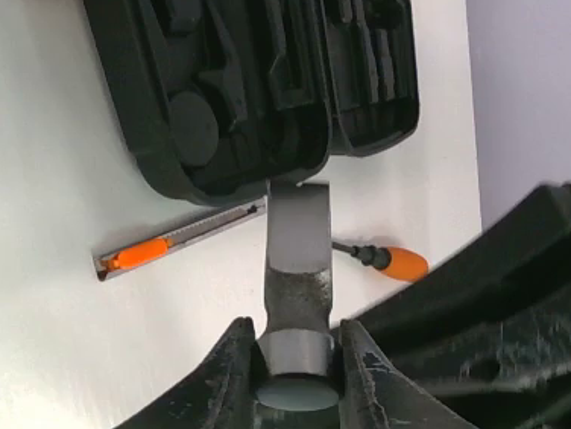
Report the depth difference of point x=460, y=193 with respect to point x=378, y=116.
23.3 centimetres
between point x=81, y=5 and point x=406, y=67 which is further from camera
point x=406, y=67
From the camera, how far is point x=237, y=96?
30.6 centimetres
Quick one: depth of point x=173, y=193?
26.9 centimetres
